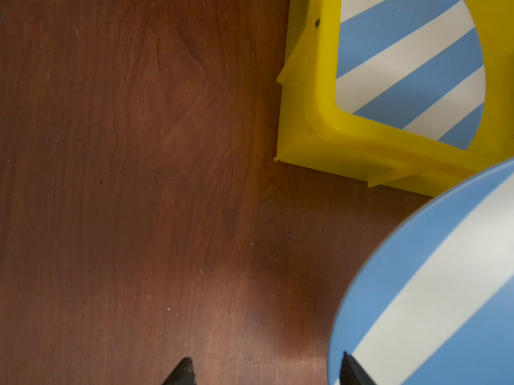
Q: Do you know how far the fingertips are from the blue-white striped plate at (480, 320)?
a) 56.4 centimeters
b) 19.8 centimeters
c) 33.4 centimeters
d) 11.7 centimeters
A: d)
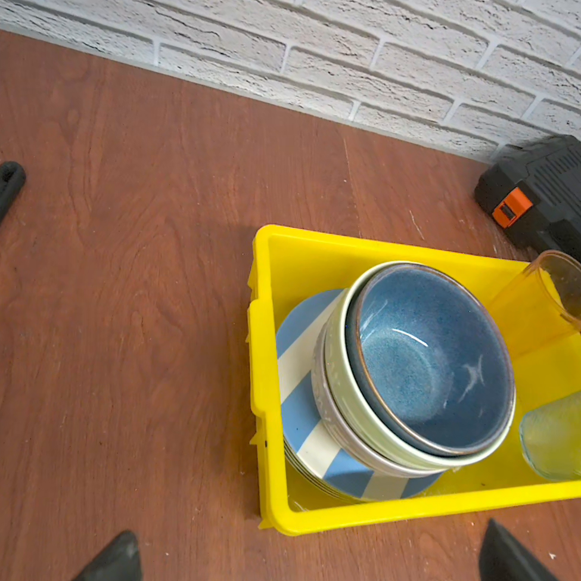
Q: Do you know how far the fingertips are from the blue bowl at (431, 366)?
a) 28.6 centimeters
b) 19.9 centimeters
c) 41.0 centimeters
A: a)
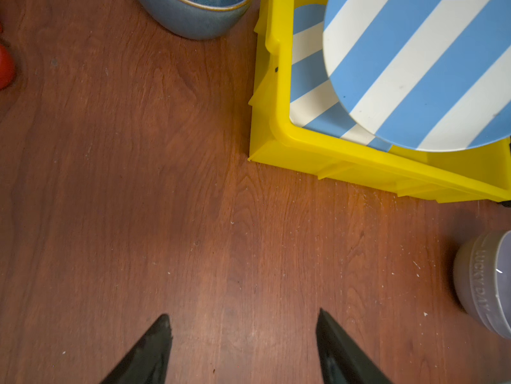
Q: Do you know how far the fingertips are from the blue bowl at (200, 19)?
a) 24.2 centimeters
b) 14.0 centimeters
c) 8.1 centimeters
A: a)
